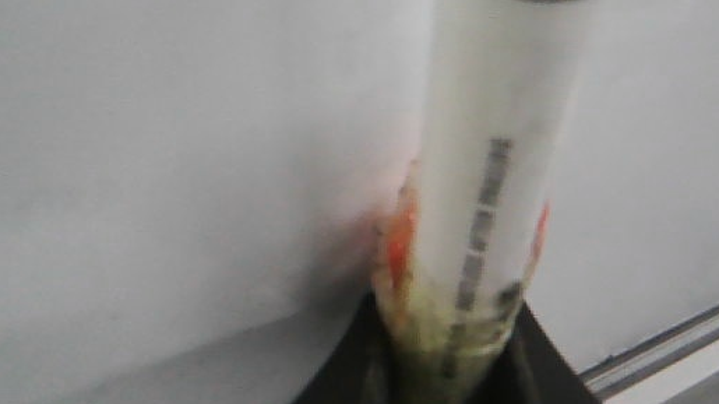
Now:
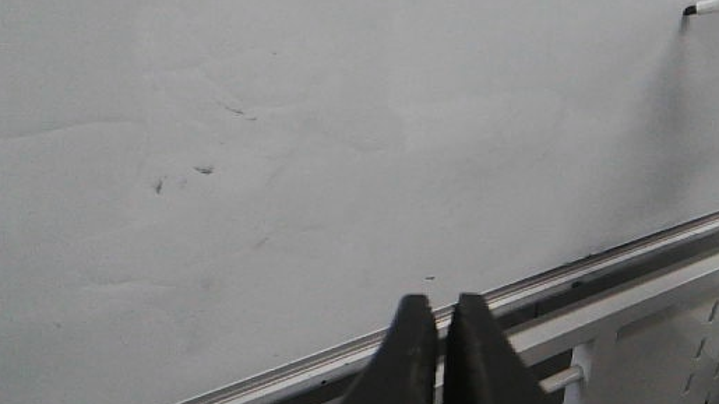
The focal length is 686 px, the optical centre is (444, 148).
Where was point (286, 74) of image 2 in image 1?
out of view
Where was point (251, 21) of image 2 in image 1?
out of view
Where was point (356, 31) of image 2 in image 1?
out of view
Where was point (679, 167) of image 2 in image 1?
out of view
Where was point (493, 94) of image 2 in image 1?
[374, 77]
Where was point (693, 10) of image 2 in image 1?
out of view
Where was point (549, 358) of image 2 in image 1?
out of view
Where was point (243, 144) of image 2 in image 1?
out of view
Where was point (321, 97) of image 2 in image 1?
out of view
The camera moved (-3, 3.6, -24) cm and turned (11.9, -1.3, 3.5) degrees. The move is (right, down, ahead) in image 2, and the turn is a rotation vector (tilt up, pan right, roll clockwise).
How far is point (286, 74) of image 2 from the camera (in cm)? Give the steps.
In image 1: out of view, so can't triangulate
Depth by eye ≈ 27.1 cm
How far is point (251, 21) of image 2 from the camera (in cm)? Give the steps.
In image 1: out of view, so can't triangulate
Depth by eye ≈ 25.5 cm
